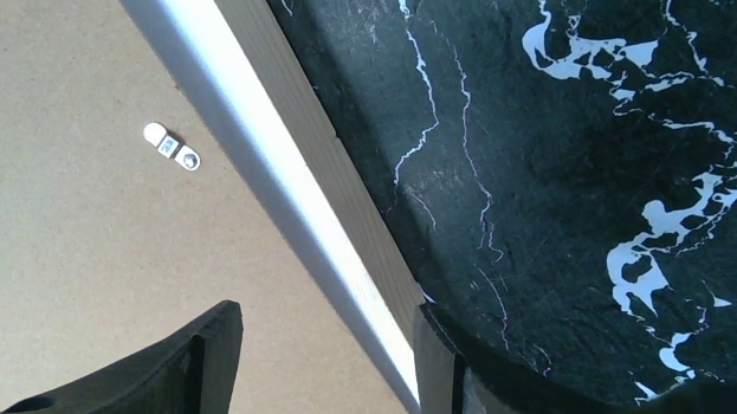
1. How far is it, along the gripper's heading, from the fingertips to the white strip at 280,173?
0.074 meters
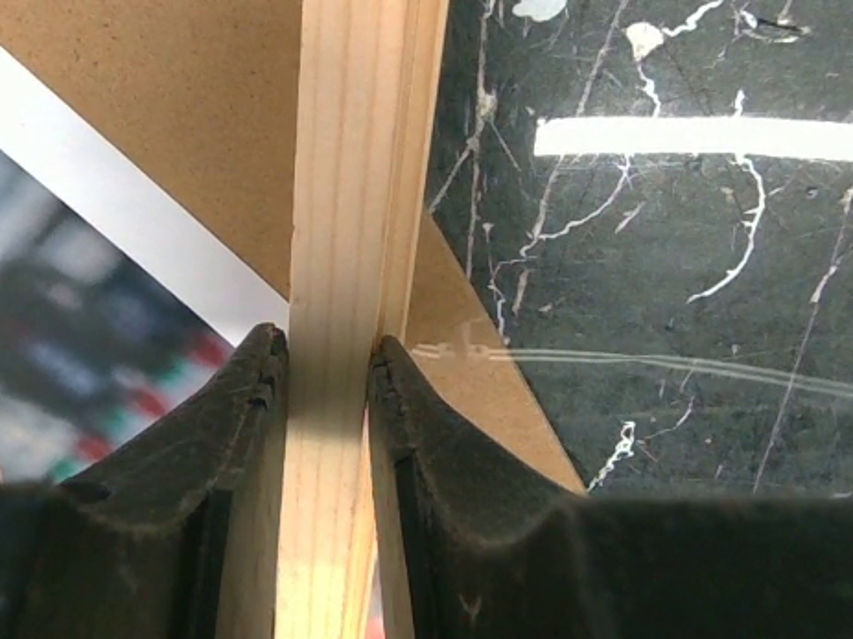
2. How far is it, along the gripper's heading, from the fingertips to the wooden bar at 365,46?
0.012 meters
